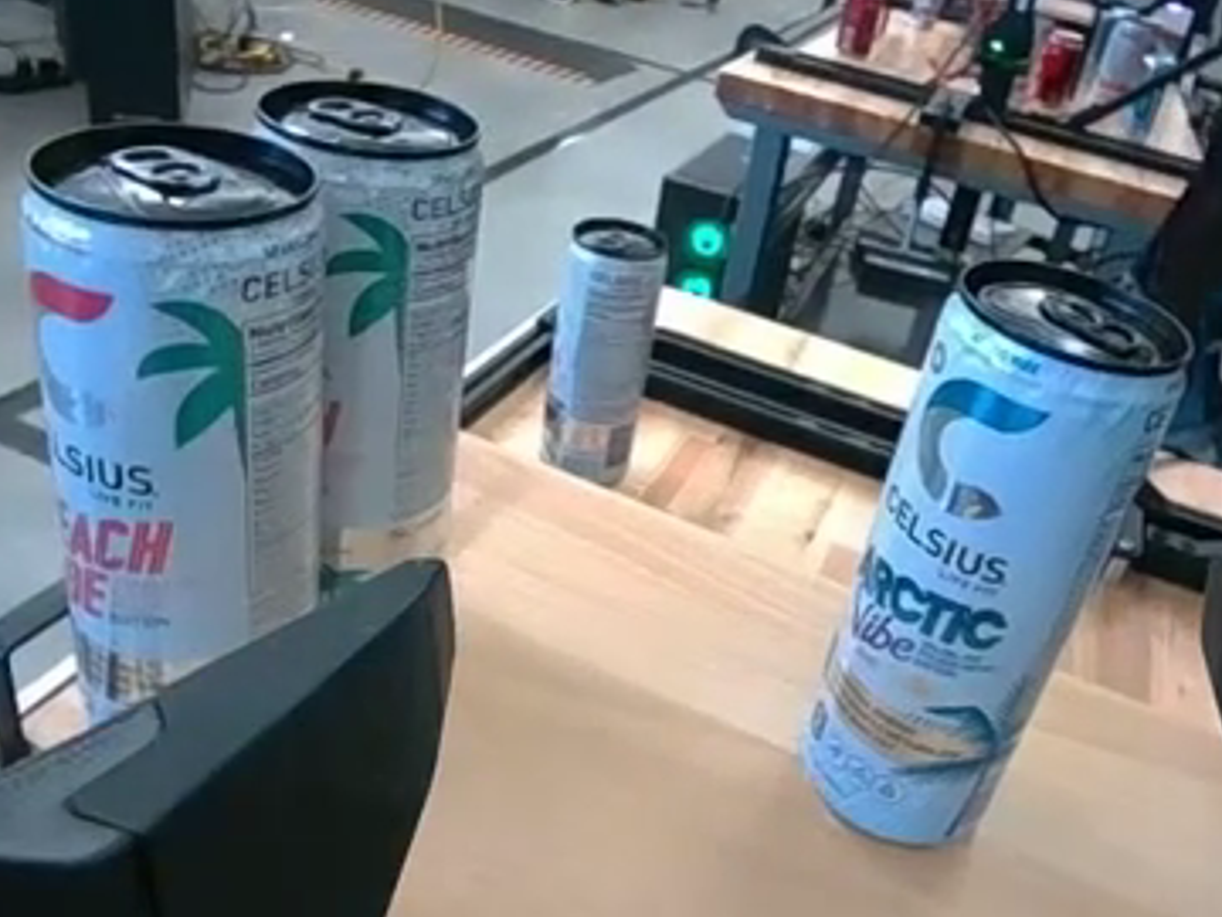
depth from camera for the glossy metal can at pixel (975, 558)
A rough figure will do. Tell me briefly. The distance from the camera to the glossy metal can at pixel (975, 558) is 251 mm.
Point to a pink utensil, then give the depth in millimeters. I can't find the pink utensil in this picture.
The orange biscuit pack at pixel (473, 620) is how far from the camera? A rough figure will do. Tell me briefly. There isn't an orange biscuit pack in this view.
